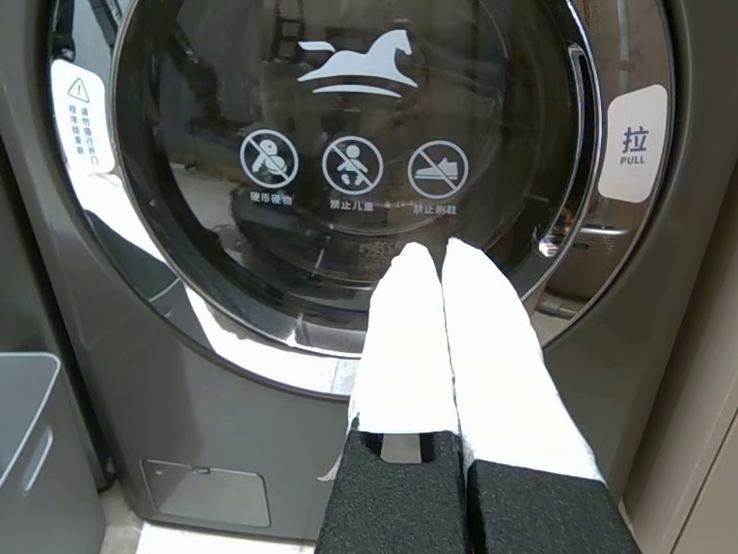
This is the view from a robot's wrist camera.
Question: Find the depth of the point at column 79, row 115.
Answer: 21.4 in

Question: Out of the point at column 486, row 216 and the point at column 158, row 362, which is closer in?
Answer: the point at column 486, row 216

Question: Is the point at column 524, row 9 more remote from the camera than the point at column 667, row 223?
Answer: no

